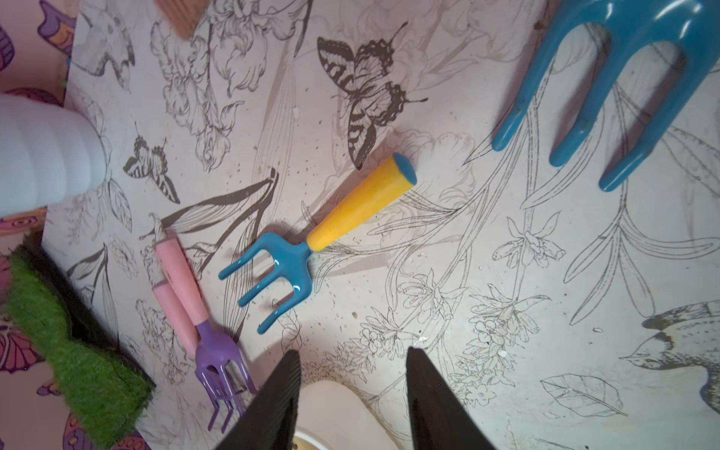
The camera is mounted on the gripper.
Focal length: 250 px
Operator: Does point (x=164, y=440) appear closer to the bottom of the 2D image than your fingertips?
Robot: Yes.
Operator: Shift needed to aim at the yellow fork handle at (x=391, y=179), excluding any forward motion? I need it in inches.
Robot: The end effector points straight at the yellow fork handle at (x=391, y=179) after shifting 0.9 inches to the right and 1.4 inches up.
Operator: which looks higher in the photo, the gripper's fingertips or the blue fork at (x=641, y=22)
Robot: The blue fork at (x=641, y=22) is higher in the photo.
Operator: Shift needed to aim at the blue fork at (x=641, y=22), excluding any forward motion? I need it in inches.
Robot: The end effector points straight at the blue fork at (x=641, y=22) after shifting 5.2 inches to the right and 4.4 inches up.
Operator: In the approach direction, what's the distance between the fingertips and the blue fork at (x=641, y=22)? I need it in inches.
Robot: The approach-axis offset between the TCP and the blue fork at (x=641, y=22) is 3.2 inches.
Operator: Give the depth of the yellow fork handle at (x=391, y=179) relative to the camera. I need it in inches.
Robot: The yellow fork handle at (x=391, y=179) has a depth from the camera of 6.5 inches.
